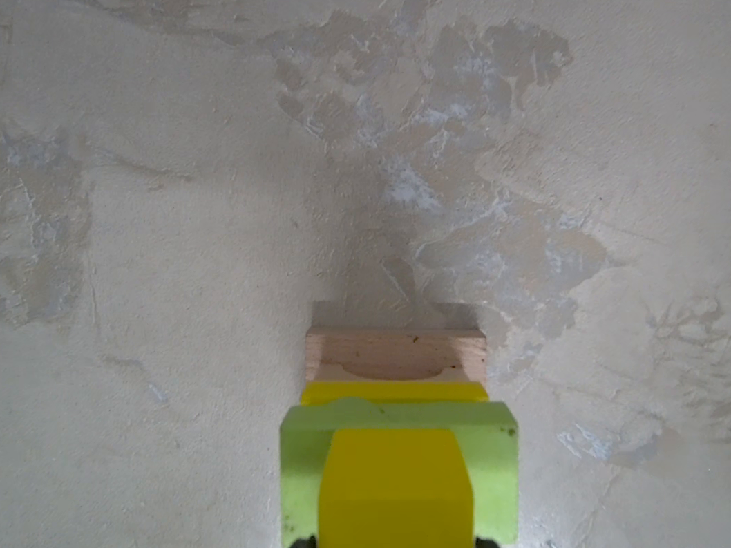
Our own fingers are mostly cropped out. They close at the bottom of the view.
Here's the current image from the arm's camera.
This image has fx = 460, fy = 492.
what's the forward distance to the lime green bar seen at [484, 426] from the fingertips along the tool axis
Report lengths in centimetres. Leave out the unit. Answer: 2.5
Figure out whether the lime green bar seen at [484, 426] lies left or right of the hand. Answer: right
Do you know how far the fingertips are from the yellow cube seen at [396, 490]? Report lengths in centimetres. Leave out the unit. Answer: 1.2
